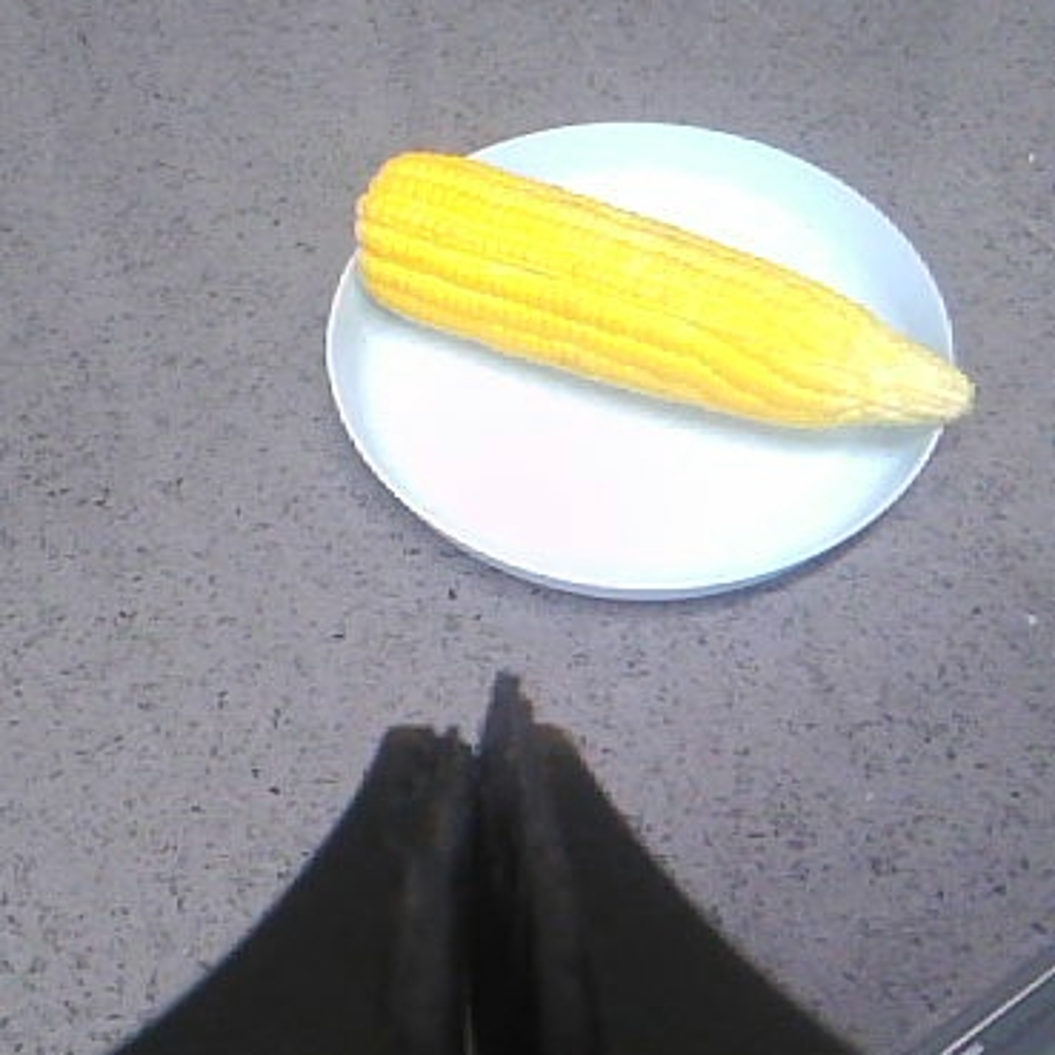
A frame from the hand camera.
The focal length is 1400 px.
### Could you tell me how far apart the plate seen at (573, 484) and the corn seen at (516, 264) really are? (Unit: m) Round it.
0.06 m.

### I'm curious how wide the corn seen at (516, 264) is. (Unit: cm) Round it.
5 cm.

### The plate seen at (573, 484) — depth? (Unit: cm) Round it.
40 cm.

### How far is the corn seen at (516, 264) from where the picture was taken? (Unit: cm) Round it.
39 cm.

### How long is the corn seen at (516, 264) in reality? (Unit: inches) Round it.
7 in.

